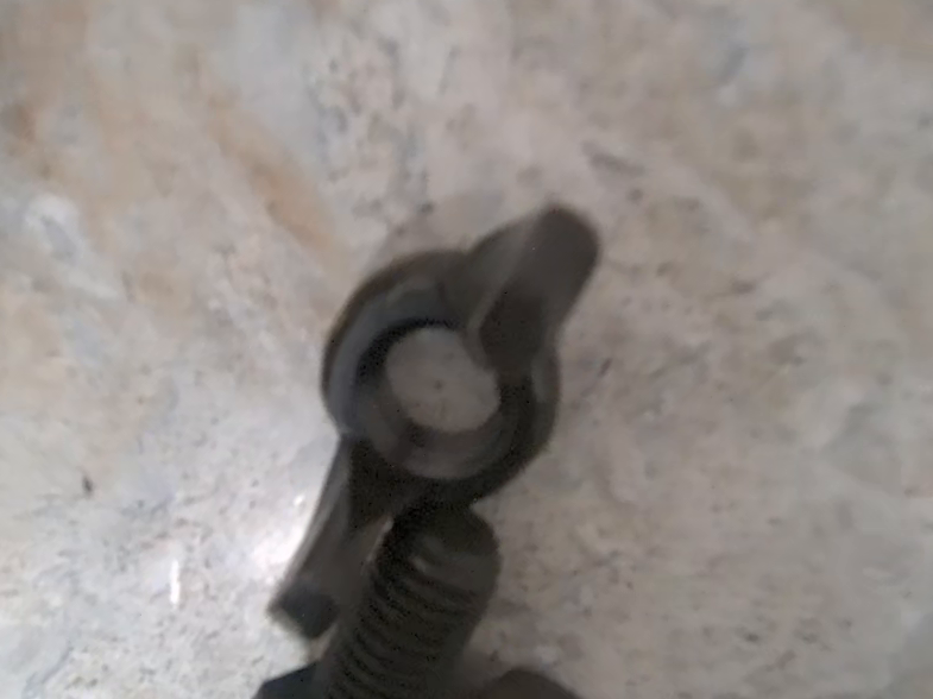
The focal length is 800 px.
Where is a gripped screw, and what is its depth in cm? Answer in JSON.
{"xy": [423, 605], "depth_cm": 7.2}
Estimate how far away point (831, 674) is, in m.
0.080
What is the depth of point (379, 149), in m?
0.069
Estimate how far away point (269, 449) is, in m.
0.084
